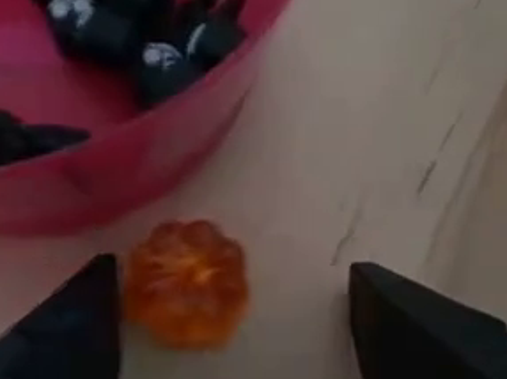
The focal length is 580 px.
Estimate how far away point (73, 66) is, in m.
0.14
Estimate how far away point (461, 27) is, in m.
0.15
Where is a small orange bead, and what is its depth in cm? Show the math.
Location: (183, 275)
Opposite edges: (186, 224), (186, 348)
Span in pixels = 348 - 224 = 124 px
True span: about 2.3 cm
Depth = focal length * true span / span in pixels = 580 * 2.3 / 124 = 10.8 cm
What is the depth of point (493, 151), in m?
0.13
